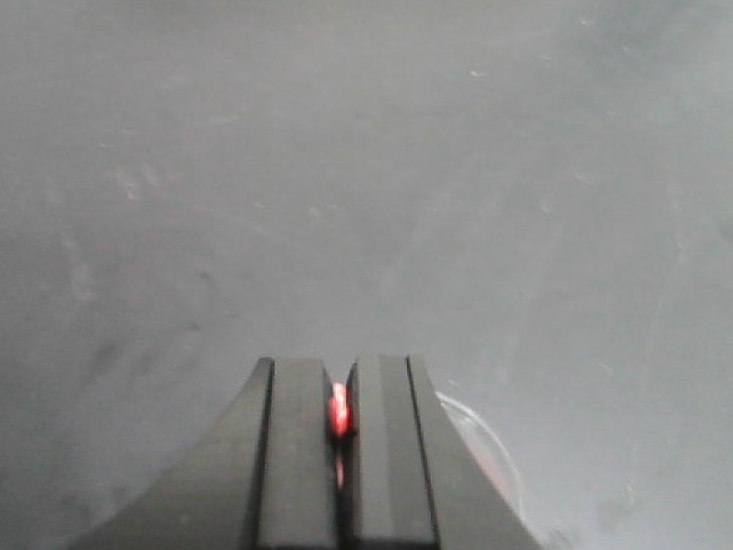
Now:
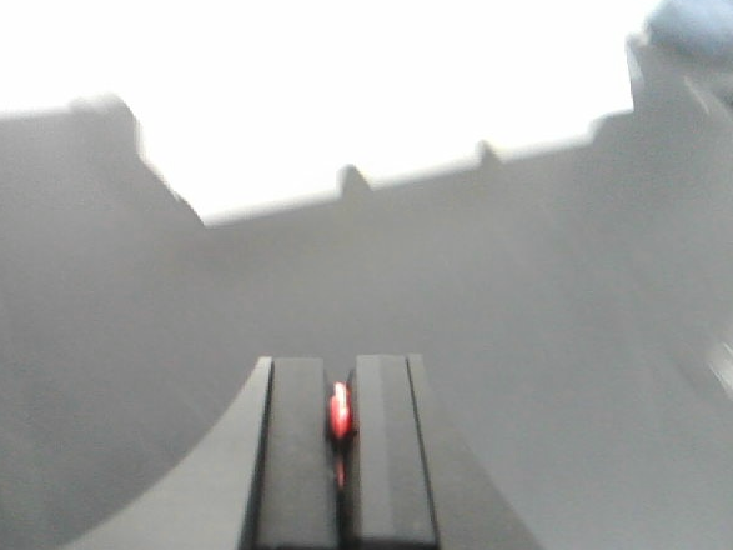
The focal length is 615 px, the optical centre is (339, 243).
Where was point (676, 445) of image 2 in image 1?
[704, 288]
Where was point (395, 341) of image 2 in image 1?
[390, 130]
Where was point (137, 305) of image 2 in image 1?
[34, 29]
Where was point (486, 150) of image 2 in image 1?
out of view
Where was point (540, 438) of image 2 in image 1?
[556, 264]
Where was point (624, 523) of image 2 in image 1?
[646, 369]
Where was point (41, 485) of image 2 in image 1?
out of view
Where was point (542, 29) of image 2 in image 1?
out of view
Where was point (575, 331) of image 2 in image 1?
[602, 147]
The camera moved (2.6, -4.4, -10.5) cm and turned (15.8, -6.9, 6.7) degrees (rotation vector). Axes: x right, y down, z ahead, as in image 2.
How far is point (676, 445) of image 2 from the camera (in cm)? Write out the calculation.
Same point in image 1: (704, 288)
Lens distortion: small
With the camera's turn undone = (704, 288) rotated by (-15.8, 6.9, -6.7) degrees = (850, 423)
Shift in x = 850 − 676 = 174 px
Pixels from centre = 850 − 339 = 511 px
Depth = (focal length × move right − pixels from centre × move ahead) / shift = (615 × 2.6 − 511 × (-10.5)) / 174 = (1599 − (-5365.5)) / 174 = 6964.5 / 174 = 40.0 cm
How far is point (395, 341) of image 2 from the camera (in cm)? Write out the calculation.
Same point in image 1: (390, 130)
Lens distortion: small
With the camera's turn undone = (390, 130) rotated by (-15.8, 6.9, -6.7) degrees = (461, 291)
Shift in x = 461 − 395 = 66 px
Pixels from centre = 461 − 339 = 122 px
Depth = (focal length × move right − pixels from centre × move ahead) / shift = (615 × 2.6 − 122 × (-10.5)) / 66 = (1599 − (-1281)) / 66 = 2880 / 66 = 43.6 cm
